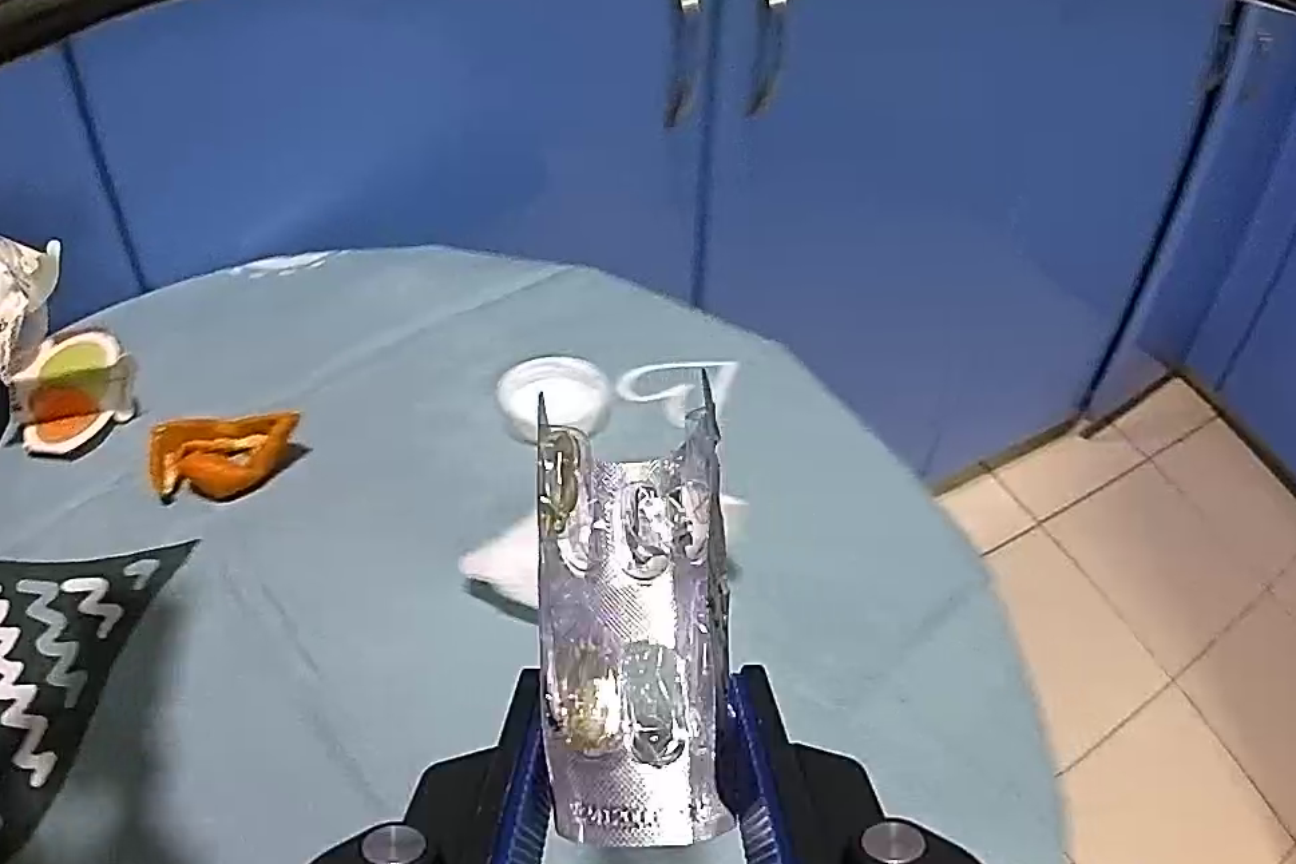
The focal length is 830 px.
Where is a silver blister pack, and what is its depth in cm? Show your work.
Pixel: (630, 535)
Opposite edges: (629, 462), (638, 846)
Span in pixels = √((638 - 629)² + (846 - 462)²) = 384 px
Real span ≈ 5.7 cm
Depth = focal length · real span / span in pixels = 830 · 5.7 / 384 = 12.3 cm
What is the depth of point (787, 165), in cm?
56.2
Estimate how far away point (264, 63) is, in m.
0.349
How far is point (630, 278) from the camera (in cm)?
57.2
